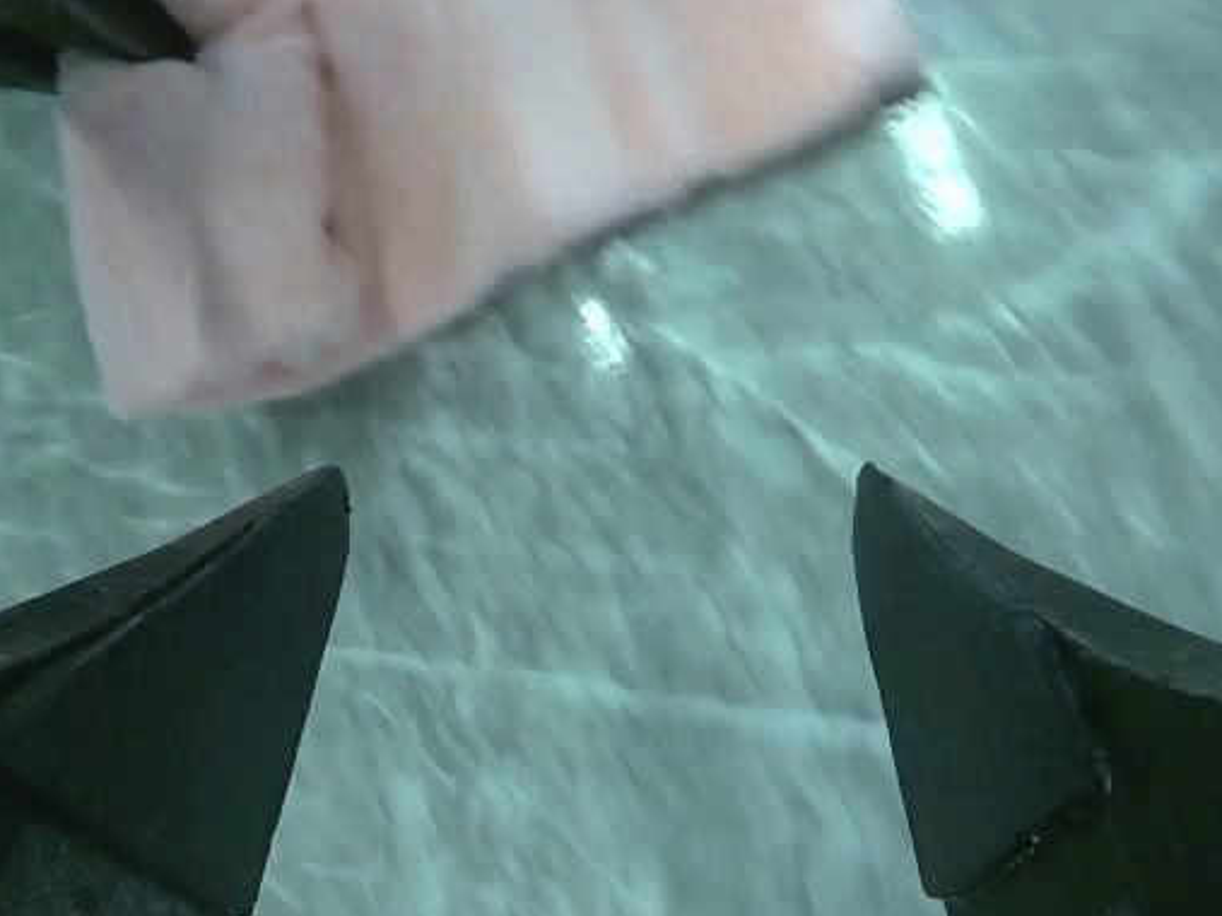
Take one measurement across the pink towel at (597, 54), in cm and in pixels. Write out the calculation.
Physical size ≈ 23.7 cm
Edge pixels: (64, 139), (895, 7)
Apparent size = √((895 − 64)² + (139 − 7)²) = 841 px
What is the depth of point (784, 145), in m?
0.274
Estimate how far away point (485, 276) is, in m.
0.306
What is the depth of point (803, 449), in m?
0.272
